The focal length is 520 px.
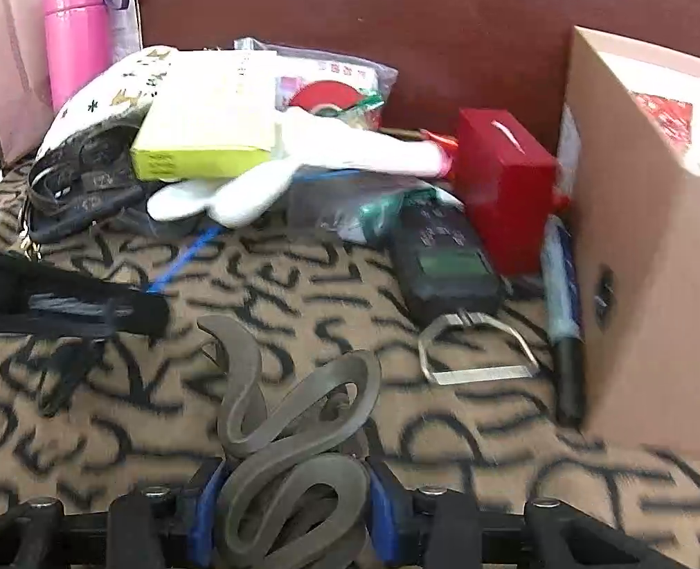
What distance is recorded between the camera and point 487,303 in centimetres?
23.8

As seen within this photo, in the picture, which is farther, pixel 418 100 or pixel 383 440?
pixel 418 100

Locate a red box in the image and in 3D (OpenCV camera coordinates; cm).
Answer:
[504,173], at (7.6, -5.5, 24.3)

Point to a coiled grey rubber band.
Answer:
(296, 443)

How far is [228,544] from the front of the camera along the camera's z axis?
11.1cm

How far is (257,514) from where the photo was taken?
119 millimetres

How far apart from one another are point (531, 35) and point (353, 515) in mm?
363

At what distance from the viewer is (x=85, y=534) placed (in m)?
0.08

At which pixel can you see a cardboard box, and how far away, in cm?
(697,256), 13.1 cm

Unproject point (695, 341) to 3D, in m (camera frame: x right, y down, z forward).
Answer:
(0.119, 0.015, 0.147)

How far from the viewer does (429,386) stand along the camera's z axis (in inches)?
8.22

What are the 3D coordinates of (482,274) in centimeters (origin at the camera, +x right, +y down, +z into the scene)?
(6.4, -0.6, 24.6)

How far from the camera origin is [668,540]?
0.479 feet

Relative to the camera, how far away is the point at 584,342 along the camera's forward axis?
21.8 centimetres

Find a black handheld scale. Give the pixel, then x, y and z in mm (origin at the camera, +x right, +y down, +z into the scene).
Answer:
(449, 263), at (48, -11, 250)

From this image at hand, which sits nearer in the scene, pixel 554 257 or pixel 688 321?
pixel 688 321

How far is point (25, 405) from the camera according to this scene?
0.631ft

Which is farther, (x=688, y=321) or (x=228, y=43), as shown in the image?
(x=228, y=43)

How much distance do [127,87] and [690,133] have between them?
40.1cm

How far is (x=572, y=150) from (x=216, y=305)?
239mm

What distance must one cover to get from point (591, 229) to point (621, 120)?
63 mm

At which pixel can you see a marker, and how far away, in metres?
(562,312), 0.232 metres
